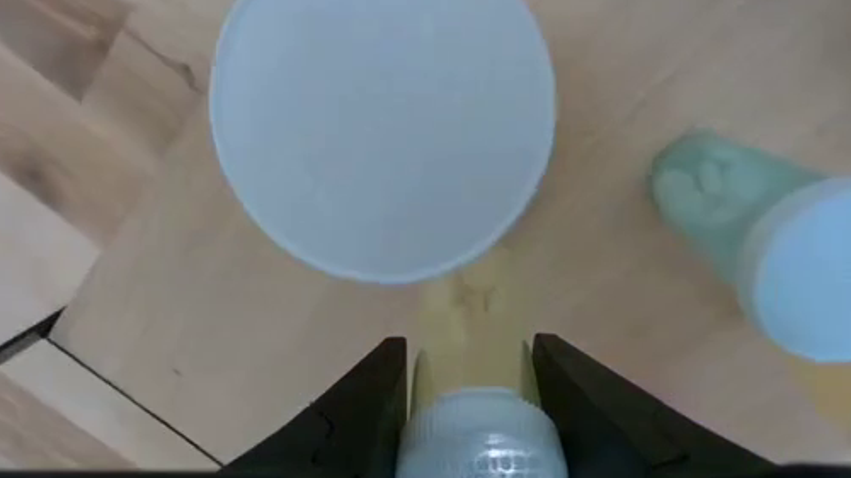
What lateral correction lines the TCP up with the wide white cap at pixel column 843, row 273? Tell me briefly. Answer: About 48 mm right.
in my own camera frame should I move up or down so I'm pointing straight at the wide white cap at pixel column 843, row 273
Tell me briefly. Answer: Up, in its own frame.
